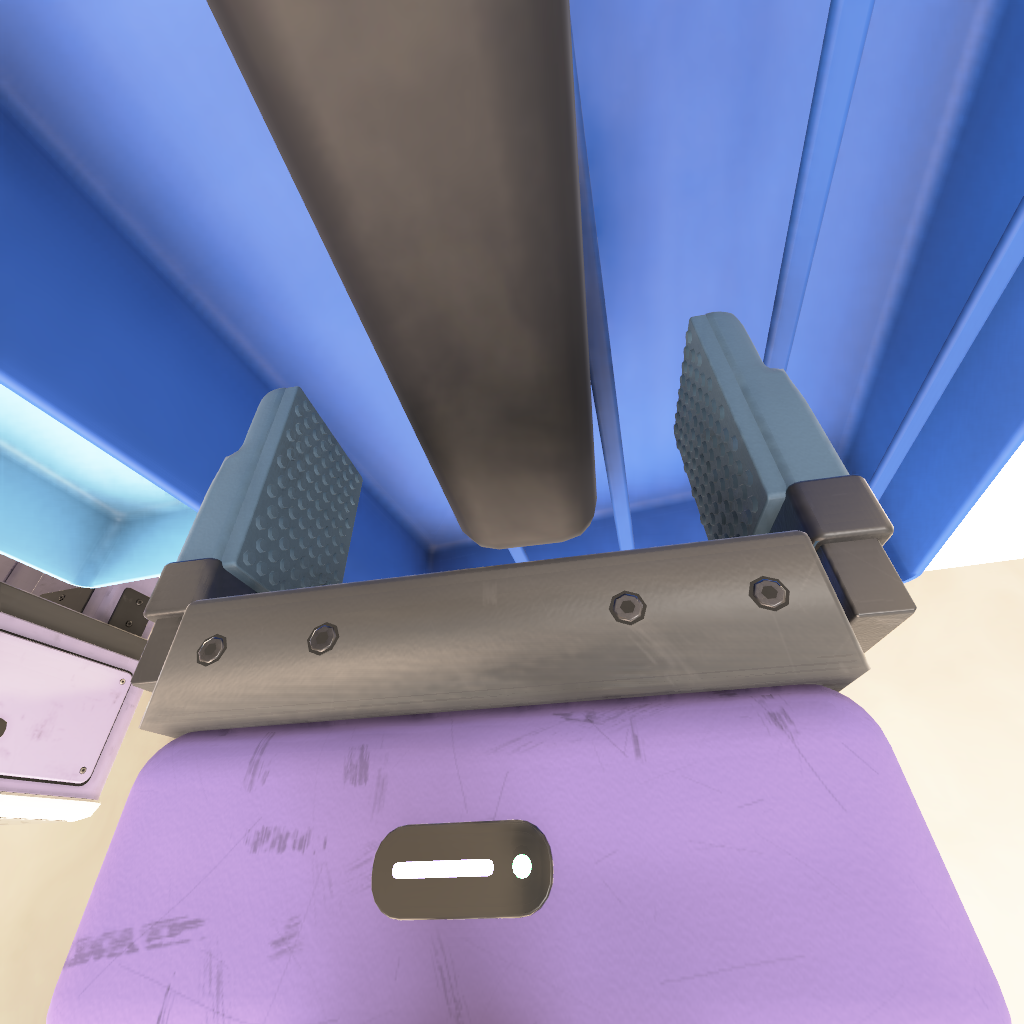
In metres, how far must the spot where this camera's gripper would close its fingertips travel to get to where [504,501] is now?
0.028

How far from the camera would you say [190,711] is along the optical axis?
0.066m

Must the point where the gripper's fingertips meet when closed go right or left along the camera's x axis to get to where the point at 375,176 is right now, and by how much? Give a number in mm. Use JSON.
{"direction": "left", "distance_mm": 18}

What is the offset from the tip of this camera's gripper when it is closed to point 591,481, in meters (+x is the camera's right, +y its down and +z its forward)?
(0.028, 0.018, 0.019)

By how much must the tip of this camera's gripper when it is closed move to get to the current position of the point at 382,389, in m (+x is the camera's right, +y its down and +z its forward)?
(-0.057, -0.029, 0.091)

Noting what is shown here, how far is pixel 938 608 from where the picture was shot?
5.297 feet

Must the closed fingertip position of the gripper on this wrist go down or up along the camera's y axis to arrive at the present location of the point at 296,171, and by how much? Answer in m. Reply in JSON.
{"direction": "up", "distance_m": 0.028}

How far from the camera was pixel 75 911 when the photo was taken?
5.468 feet

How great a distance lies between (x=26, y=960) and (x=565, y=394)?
2568 mm

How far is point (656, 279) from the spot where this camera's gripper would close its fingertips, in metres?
0.099

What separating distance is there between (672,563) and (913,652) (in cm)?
203.4

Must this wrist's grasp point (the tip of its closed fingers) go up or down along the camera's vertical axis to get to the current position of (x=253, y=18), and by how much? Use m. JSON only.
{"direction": "up", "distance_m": 0.036}

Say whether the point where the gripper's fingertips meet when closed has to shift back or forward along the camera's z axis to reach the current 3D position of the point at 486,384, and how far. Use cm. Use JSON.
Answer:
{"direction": "back", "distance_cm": 2.1}

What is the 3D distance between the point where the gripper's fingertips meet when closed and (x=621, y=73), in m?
0.101

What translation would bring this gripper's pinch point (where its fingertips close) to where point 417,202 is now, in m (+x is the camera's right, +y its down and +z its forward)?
(-0.012, -0.023, -0.051)

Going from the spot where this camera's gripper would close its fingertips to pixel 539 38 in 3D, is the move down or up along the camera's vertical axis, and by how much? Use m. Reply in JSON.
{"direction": "up", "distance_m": 0.037}

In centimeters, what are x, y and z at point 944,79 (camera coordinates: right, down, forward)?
(12.3, -12.3, 13.5)

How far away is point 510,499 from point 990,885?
1915 millimetres

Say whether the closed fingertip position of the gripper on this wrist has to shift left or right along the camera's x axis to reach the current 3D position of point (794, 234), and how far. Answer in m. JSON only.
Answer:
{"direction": "right", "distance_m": 0.069}

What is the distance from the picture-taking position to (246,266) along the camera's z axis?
6.81 inches
